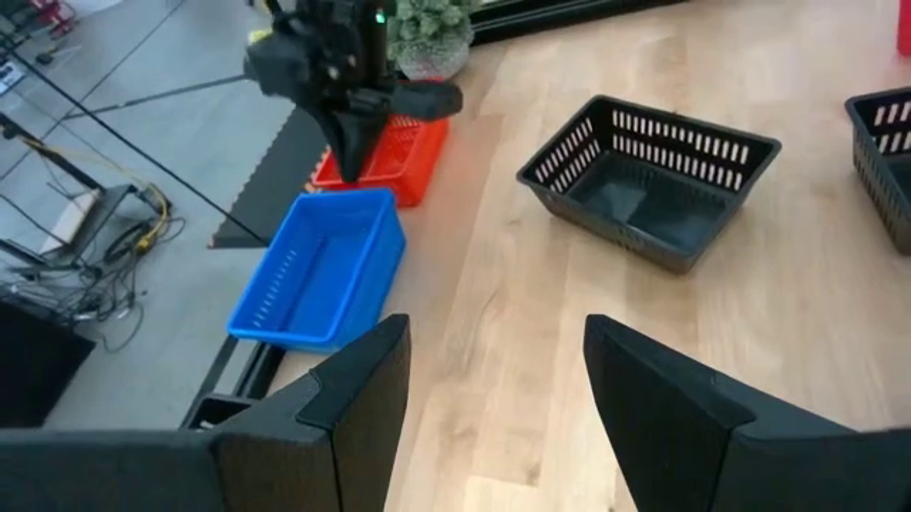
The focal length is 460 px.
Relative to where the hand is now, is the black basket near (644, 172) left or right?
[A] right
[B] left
A
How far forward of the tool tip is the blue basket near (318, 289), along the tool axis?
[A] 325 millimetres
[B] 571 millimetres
A
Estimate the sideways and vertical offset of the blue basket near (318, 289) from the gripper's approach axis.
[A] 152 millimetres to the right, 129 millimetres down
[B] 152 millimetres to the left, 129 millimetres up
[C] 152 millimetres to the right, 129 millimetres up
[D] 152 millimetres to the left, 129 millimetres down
D
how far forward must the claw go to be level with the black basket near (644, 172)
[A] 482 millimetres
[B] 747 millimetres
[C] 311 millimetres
C
